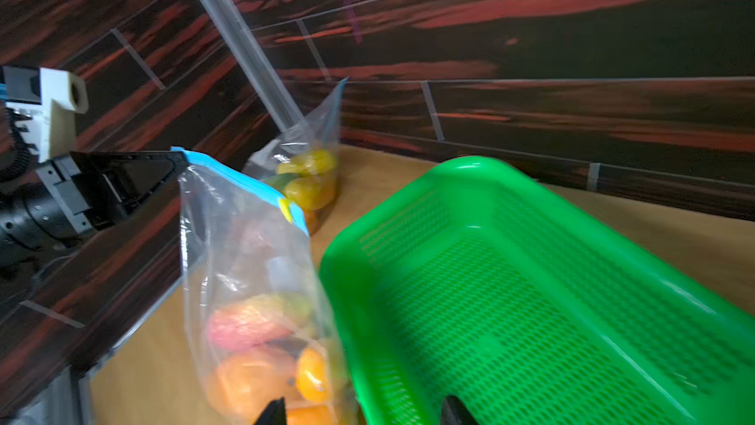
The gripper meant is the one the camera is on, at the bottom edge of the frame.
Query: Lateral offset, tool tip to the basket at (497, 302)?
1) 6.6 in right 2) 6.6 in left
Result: 1) 6.6 in right
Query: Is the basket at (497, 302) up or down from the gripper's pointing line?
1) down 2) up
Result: 1) down
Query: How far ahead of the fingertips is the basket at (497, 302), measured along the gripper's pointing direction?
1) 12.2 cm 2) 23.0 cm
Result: 2) 23.0 cm
